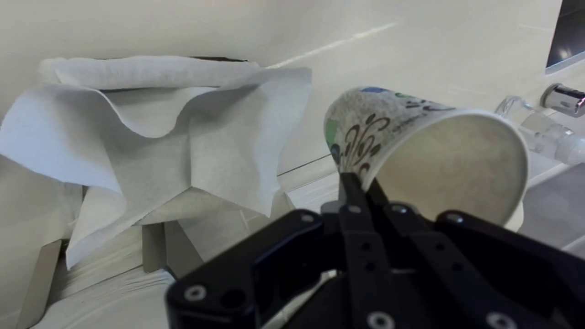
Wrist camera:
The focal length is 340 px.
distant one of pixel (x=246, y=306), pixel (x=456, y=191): Pixel (x=456, y=191).
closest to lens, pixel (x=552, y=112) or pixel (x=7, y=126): Pixel (x=7, y=126).
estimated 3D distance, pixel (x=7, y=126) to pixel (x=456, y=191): 10.2 inches.
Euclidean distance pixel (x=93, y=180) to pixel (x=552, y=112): 27.7 inches.
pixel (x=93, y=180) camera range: 9.6 inches.
